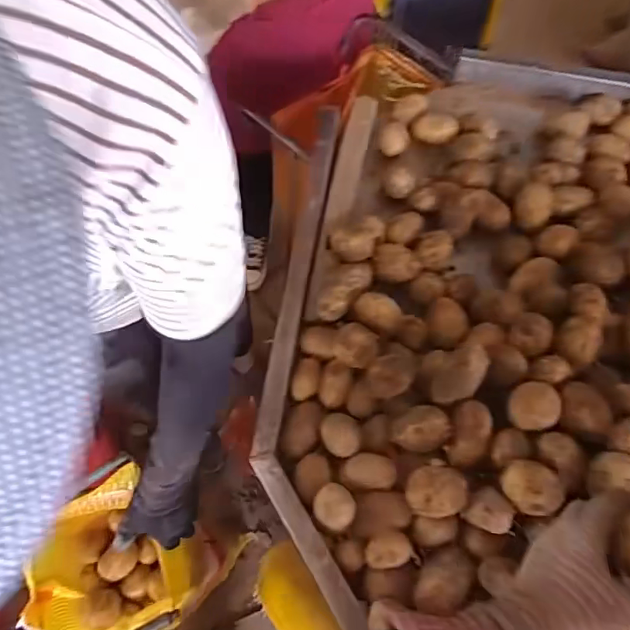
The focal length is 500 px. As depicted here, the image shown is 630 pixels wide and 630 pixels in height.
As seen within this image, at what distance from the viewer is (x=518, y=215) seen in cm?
75.7

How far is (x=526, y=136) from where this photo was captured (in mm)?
884

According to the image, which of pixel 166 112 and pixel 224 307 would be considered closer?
pixel 166 112

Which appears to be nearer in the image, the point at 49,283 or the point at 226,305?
the point at 49,283

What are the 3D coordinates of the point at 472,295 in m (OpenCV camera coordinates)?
(0.206, -0.022, 0.688)

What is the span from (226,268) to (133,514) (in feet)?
1.273

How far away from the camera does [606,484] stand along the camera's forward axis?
50.3 centimetres

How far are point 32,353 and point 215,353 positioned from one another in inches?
15.19

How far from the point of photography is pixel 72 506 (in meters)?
0.676

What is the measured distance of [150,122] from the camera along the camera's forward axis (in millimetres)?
240

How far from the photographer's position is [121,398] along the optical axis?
0.752 meters

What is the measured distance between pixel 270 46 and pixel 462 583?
90.5 cm

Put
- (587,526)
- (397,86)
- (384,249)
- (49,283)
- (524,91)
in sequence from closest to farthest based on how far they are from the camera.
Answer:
(49,283), (587,526), (384,249), (524,91), (397,86)

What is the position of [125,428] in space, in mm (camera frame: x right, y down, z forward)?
(-300, 182, 763)

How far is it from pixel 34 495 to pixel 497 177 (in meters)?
0.790

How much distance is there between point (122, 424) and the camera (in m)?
0.761

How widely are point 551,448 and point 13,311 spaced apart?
538mm

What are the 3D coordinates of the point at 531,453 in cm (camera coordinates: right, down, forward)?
(22.8, 14.9, 53.8)

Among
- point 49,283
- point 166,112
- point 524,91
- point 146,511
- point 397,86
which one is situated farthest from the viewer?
point 397,86

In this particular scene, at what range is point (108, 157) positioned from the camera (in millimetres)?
238

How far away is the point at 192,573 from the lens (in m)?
0.873

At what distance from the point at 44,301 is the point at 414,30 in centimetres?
156.6

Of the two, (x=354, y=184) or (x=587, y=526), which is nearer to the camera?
(x=587, y=526)
